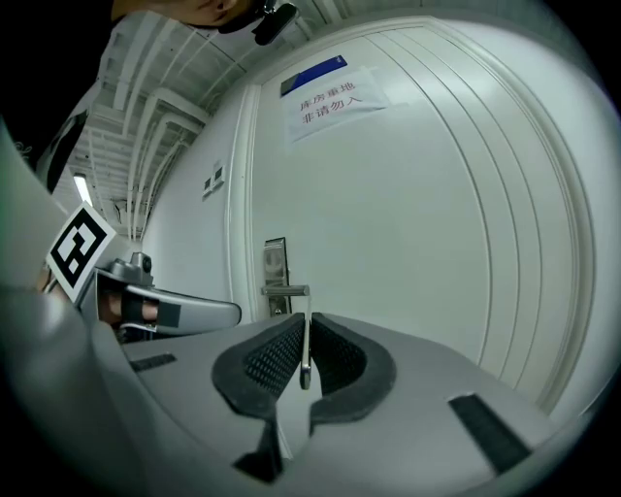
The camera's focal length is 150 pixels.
Question: Pick the nearer of the spot at [423, 216] and the spot at [236, 313].
Answer: the spot at [236, 313]

Question: how far is the spot at [423, 216] from the lock plate located at [276, 262] in real life
Use cm.
Answer: 34.6 cm

Question: From the spot at [198, 197], how far is the spot at [241, 149] (cm)?
Answer: 42.1 cm

Question: Estimate how far from the lens the lock plate located at [276, 262] is. Use cm.
Answer: 37.3 cm

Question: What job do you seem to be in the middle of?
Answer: It looks like a thin metallic object, possibly a key, is being brought to the door, perhaps to unlock it.

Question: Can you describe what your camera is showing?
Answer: A gripper with dark textured fingertips holds a thin metallic object in front of a closed white door that has a silver handle and a paper sign with red Chinese writing, with pipes visible along the ceiling.

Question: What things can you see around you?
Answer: I can see a white door, a silver door handle with its plate, a paper sign with red writing, a blue sign, wall switches, ceiling pipes, a black-and-white square marker and gripper fingers.

